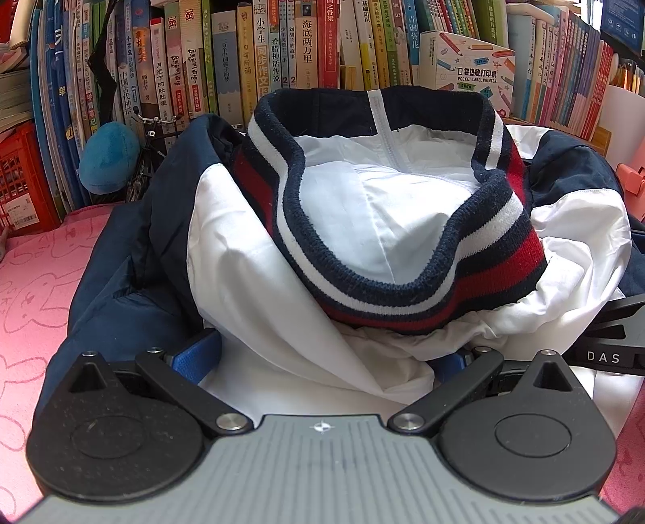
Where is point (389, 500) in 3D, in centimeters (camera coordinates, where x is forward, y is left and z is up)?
(3.7, -1.1, -4.0)

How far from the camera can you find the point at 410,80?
0.308 meters

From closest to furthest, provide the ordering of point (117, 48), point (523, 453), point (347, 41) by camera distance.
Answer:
1. point (523, 453)
2. point (117, 48)
3. point (347, 41)

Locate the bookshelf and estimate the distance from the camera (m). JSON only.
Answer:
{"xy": [282, 48], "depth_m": 0.258}

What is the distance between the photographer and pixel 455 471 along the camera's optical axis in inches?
1.63

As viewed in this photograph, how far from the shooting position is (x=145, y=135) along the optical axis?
0.935 ft

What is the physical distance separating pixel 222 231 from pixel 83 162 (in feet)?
0.982

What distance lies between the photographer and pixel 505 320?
0.103 metres

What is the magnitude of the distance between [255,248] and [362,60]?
312mm

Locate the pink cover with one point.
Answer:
[36, 282]

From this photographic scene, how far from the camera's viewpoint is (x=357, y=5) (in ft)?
0.846

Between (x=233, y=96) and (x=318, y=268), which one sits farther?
(x=233, y=96)

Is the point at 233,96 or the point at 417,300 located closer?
the point at 417,300

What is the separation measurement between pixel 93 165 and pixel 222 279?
0.291 meters

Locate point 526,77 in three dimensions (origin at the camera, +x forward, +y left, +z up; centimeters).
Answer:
(27.7, -27.6, 24.7)

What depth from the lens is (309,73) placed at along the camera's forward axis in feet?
0.903

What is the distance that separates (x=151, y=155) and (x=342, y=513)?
1.226ft

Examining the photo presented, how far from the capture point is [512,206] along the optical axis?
0.304 ft

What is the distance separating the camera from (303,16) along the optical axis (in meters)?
0.237
